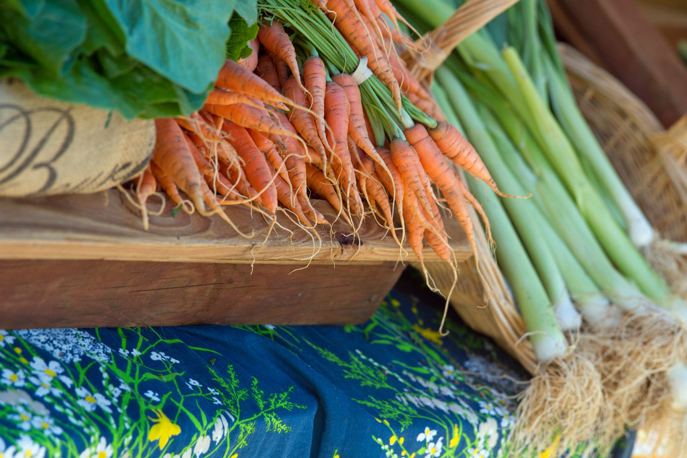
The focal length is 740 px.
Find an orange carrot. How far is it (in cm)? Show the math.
Position in the image: (441, 176)
Edge pixels: (414, 125), (476, 252)
Size in pixels = sqrt((476 - 414)^2 + (252 - 125)^2) = 141 px
Real size: about 11.5 cm
Depth = focal length * real size / size in pixels = 740 * 11.5 / 141 = 60.4 cm
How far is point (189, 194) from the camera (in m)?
0.469
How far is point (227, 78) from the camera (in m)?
0.486
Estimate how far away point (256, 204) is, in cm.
52.3
